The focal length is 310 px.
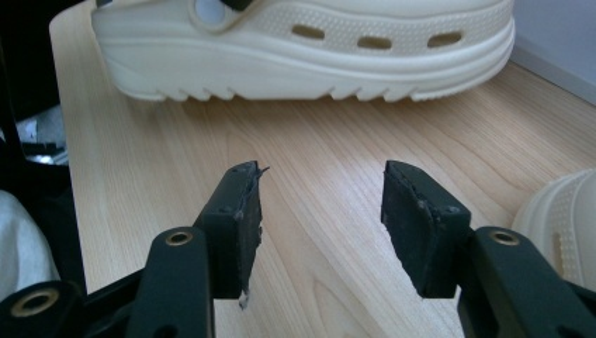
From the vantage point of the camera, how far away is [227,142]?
232mm

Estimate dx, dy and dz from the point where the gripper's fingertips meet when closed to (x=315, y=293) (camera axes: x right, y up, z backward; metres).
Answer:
(0.001, -0.062, -0.056)

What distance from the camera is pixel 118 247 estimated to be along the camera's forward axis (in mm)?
205

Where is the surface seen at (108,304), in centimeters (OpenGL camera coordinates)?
(-3.9, -2.8, -6.3)

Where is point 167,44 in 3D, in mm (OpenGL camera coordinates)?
(-81, 77, -190)

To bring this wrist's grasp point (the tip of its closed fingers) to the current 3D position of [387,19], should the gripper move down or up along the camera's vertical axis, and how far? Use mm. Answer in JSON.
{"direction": "up", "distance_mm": 86}

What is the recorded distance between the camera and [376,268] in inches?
6.66

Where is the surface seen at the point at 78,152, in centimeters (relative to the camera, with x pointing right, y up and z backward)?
(-18.6, 1.3, -25.7)

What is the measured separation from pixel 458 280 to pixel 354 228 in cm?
10.9

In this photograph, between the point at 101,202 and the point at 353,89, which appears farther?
the point at 101,202

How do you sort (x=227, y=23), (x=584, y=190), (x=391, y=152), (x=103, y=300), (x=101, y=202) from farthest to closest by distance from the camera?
(x=101, y=202) > (x=391, y=152) > (x=227, y=23) > (x=584, y=190) > (x=103, y=300)

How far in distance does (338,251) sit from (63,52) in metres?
0.374

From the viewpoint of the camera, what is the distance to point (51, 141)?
122.4 centimetres

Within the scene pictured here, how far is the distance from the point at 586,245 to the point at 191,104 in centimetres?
26.0

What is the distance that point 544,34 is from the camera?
0.715 ft

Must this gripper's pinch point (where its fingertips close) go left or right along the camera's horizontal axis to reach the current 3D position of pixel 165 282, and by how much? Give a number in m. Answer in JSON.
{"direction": "left", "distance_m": 0.033}

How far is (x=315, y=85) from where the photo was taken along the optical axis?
190 millimetres

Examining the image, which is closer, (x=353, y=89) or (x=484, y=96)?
(x=353, y=89)

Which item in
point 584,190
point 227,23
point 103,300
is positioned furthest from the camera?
point 227,23

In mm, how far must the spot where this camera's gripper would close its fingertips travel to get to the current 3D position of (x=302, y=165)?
99

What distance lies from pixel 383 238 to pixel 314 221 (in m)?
0.042

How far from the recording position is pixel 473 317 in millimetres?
66

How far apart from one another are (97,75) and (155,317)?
1.100 ft

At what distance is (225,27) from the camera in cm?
17.6

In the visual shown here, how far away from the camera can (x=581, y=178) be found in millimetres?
132

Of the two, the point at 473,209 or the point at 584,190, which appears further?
the point at 473,209

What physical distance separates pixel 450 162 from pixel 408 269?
0.130 meters
